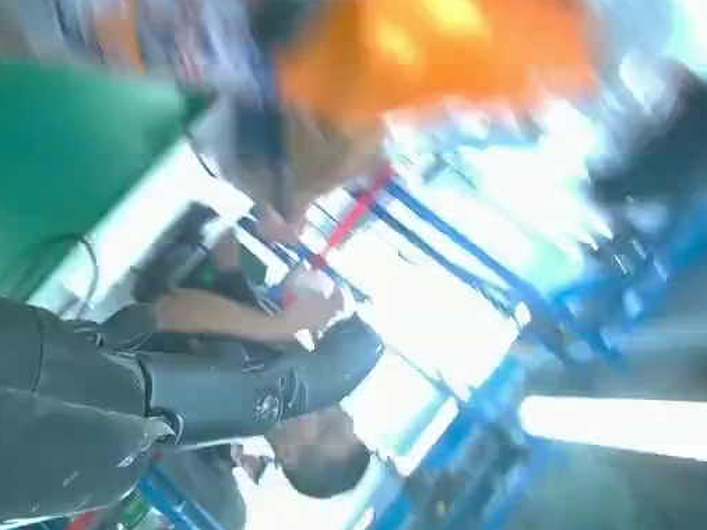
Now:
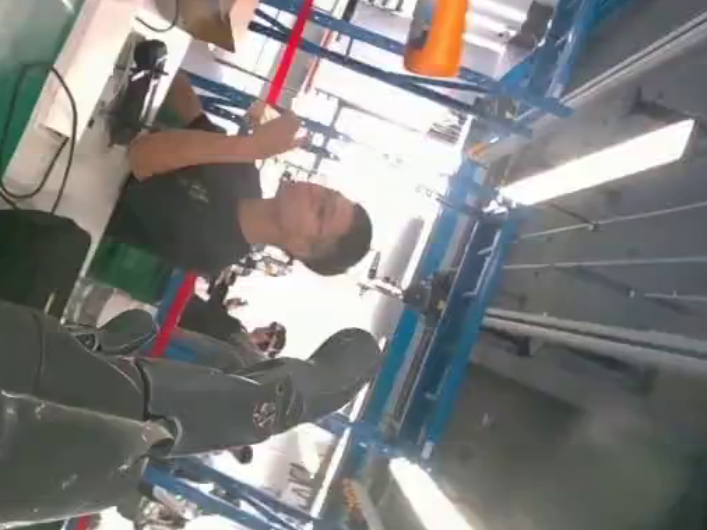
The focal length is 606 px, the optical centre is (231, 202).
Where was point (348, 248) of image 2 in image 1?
[337, 476]
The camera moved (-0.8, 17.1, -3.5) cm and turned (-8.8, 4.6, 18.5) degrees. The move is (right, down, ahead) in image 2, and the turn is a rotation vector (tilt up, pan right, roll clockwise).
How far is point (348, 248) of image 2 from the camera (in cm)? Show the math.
In image 1: (337, 476)
Lens distortion: small
With the camera's turn undone = (337, 476) rotated by (8.8, -4.6, -18.5) degrees = (346, 332)
Disparity in y = 332 - 248 = 84 px
Pixels from centre = 332 - 202 = 130 px
Depth = (focal length * move down - pixels from centre * move ahead) / disparity = (606 * 17.1 - 130 * (-3.5)) / 84 = (10362.6 - (-455)) / 84 = 10817.6 / 84 = 128.8 cm
